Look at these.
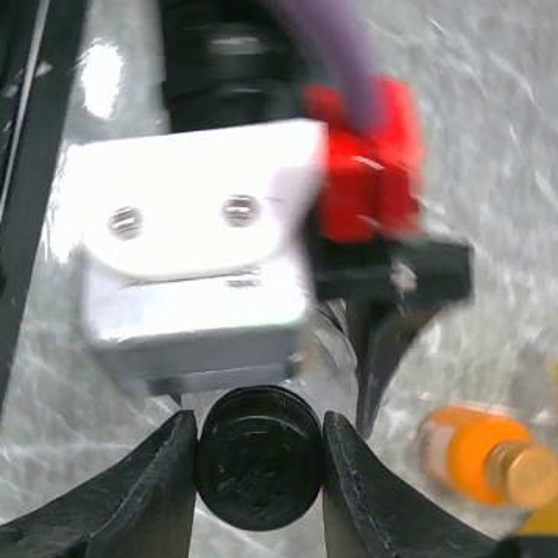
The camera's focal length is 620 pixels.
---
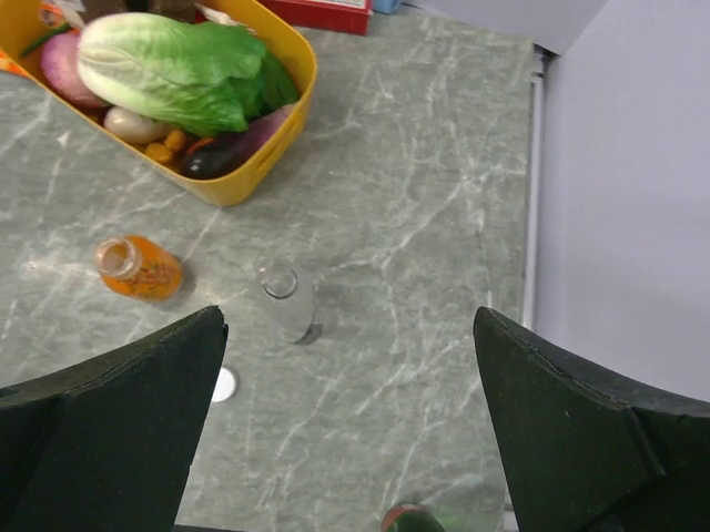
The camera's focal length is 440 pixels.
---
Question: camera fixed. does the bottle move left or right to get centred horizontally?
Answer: Right.

